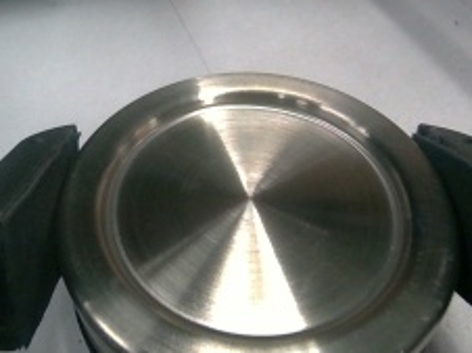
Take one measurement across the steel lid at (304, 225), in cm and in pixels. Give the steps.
Real size ≈ 6.3 cm
Opposite edges: (61, 225), (452, 225)
Apparent size = 452 - 61 = 391 px
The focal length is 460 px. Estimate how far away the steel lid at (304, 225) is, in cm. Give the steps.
Distance = focal length × real size / apparent size = 460 × 6.3 / 391 = 7.4 cm
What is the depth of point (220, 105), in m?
0.09
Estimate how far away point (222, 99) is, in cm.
8.8
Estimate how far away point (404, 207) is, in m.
0.07
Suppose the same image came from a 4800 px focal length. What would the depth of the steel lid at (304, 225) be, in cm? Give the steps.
Distance = focal length × real size / apparent size = 4800 × 6.3 / 391 = 77.3 cm
